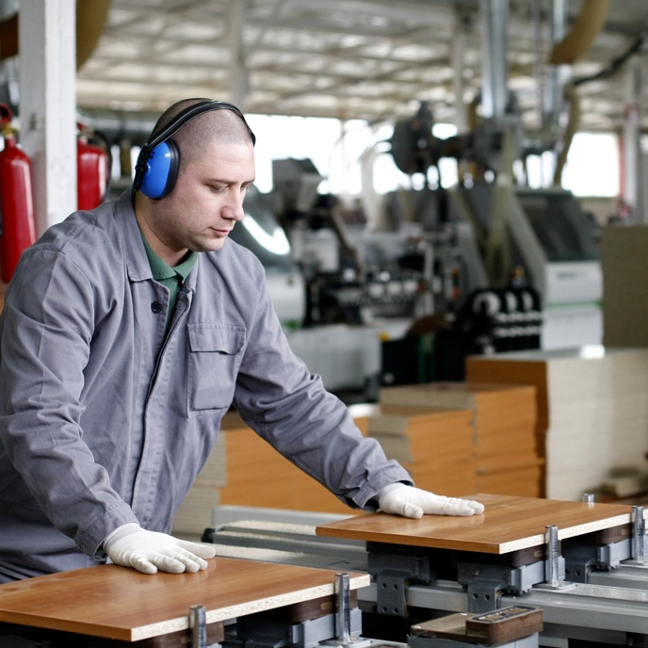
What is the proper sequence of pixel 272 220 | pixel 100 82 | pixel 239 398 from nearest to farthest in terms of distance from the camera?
pixel 239 398 < pixel 272 220 < pixel 100 82

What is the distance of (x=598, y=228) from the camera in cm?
1012

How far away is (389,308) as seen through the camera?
26.6 ft

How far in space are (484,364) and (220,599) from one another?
4.00 m

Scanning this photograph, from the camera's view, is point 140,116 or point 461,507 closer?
point 461,507

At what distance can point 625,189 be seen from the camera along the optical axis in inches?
622

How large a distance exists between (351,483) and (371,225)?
9.47m

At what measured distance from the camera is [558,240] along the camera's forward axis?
8171 mm

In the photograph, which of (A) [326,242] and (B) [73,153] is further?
(A) [326,242]

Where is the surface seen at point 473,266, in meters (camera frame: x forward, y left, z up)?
(8.16, -1.05, 0.41)

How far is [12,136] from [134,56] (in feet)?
39.6

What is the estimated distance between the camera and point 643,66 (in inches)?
648

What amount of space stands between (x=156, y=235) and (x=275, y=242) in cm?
501

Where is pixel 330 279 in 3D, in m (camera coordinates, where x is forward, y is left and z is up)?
(7.62, -0.04, 0.30)

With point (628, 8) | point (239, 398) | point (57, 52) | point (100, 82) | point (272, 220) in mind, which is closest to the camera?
point (239, 398)

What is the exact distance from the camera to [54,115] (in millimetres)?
3544

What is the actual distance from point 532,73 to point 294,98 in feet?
13.9

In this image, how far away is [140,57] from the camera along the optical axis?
1489cm

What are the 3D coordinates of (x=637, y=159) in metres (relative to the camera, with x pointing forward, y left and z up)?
(14.59, -3.94, 2.07)

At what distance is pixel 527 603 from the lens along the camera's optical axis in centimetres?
182

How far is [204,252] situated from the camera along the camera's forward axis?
7.07ft

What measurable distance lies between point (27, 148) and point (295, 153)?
15195 millimetres

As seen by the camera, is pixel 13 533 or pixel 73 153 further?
pixel 73 153
